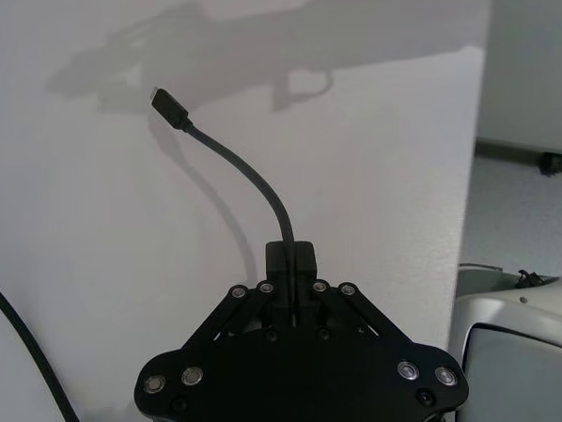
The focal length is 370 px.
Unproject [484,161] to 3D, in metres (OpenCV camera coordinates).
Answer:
(0.756, -0.185, 1.374)

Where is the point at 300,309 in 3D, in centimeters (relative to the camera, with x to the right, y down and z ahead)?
(0.8, 4.0, 14.9)

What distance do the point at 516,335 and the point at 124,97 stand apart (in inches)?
27.84

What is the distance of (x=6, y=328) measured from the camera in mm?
211

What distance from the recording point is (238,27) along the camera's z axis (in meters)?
0.26

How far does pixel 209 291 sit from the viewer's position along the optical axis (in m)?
0.20

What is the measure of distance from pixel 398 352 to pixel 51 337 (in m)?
0.19

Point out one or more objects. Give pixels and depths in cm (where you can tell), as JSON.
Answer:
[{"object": "plug", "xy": [169, 107], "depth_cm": 20.7}, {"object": "data cable", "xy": [250, 179]}]

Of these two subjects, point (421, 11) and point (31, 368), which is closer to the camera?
point (31, 368)

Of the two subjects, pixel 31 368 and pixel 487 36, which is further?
pixel 487 36

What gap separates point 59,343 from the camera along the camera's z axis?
0.668 ft

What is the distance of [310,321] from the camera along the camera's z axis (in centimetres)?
14.8

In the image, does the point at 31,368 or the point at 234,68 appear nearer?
the point at 31,368

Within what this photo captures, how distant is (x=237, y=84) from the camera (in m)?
0.24

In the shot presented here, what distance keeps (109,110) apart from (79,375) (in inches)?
6.58

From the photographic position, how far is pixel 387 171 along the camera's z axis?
0.21 metres

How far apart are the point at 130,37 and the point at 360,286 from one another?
241 mm

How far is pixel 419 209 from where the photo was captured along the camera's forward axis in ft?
0.67
